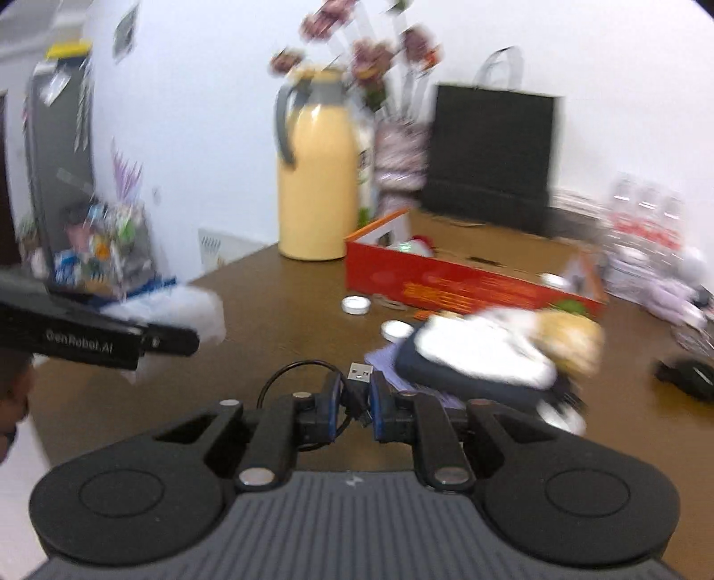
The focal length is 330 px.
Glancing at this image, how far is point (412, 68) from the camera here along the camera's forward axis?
1.626ft

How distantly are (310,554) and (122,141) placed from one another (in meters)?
2.102

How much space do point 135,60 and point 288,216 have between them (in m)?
1.615

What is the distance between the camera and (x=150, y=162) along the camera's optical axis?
4.212ft

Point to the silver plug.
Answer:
(361, 372)

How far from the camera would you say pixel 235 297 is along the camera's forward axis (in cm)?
42.2

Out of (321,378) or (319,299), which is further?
(319,299)

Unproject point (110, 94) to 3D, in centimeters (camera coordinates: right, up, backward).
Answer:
(-151.8, 126.2, -131.7)

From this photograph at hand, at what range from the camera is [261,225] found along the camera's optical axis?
105.6 centimetres

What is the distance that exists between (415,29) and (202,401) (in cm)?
62.7

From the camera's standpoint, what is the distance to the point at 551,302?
0.324 metres

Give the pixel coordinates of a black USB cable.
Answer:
[352,393]

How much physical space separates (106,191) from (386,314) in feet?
7.434

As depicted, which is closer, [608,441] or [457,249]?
[608,441]

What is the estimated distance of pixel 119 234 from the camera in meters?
1.300

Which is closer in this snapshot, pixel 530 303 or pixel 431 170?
pixel 530 303

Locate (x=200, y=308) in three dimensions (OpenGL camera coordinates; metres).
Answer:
(-0.103, -0.005, -0.201)

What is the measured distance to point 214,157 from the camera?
104.6cm

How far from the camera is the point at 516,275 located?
20.33 inches
